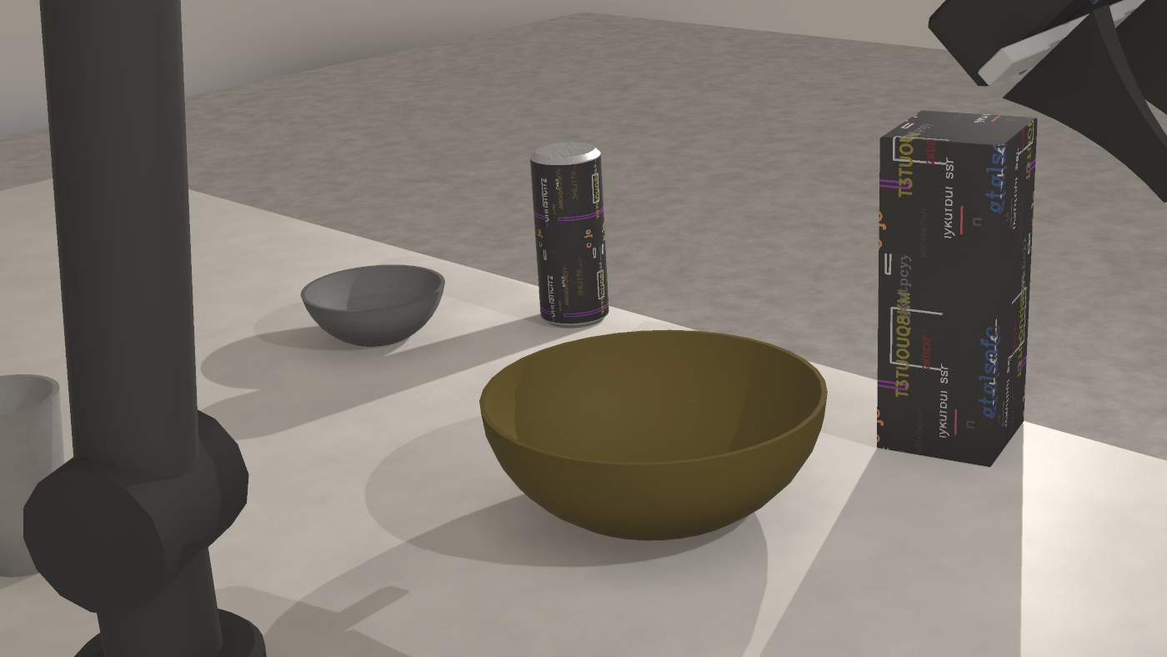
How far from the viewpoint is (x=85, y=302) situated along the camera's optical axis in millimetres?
644

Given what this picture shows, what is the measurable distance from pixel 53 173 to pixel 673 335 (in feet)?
1.46

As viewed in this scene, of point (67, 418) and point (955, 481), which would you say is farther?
point (67, 418)

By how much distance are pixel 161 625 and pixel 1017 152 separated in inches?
21.00

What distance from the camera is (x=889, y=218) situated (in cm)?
92.5

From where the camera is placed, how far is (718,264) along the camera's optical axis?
12.185ft

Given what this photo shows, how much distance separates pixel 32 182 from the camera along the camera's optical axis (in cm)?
483.1

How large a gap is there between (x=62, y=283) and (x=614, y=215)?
3.52 meters

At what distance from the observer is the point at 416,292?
48.97 inches

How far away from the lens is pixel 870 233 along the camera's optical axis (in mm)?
3882

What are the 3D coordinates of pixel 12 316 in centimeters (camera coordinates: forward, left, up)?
(131.0, 47.1, 1.0)

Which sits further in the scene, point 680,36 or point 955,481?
point 680,36

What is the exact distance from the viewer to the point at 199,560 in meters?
0.71

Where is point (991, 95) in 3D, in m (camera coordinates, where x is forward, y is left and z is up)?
(5.232, -1.346, 0.769)

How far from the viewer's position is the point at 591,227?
118.5 cm

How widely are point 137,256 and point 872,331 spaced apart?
2.73 meters

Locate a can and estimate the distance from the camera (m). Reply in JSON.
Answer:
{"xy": [569, 233], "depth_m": 1.181}
